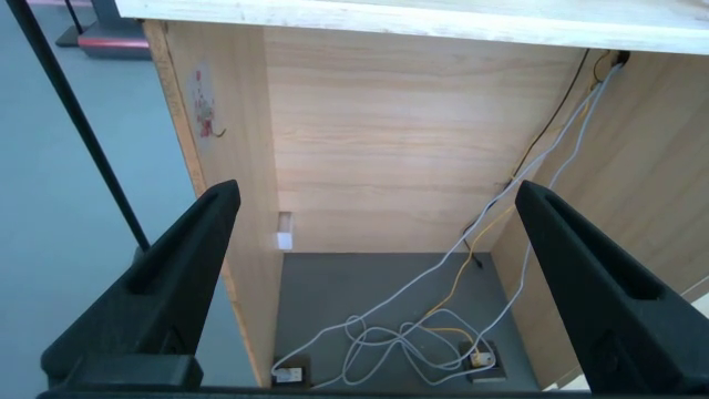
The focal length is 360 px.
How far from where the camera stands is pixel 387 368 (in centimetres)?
106.0

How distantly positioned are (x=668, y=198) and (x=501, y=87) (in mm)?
394

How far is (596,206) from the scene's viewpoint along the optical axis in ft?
2.829

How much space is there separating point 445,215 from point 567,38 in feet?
2.999

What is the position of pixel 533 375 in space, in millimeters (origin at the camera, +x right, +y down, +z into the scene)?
(511, 459, 1096)

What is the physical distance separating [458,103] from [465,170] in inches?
8.62

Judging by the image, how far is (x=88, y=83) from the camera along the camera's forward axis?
1825mm

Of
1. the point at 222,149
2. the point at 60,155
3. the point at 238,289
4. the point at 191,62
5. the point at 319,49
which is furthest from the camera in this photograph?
the point at 60,155

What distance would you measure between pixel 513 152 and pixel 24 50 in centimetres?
226.7

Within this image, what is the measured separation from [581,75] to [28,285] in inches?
63.29

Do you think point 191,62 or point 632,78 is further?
point 632,78

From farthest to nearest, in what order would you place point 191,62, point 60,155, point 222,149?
1. point 60,155
2. point 222,149
3. point 191,62

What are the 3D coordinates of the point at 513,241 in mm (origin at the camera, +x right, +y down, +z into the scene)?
(496, 82, 1188)

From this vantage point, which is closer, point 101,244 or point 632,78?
point 632,78

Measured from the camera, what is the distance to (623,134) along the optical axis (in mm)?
791

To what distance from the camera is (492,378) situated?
3.527 ft

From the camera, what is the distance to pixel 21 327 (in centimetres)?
106.5

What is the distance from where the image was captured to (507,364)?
1.108 m

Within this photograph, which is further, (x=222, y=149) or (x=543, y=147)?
(x=543, y=147)

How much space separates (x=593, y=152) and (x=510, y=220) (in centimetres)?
37.8

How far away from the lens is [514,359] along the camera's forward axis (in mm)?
1117

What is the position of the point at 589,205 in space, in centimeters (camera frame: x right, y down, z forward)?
(54.6, -2.3, 88.1)

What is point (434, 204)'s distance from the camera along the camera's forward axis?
1139mm
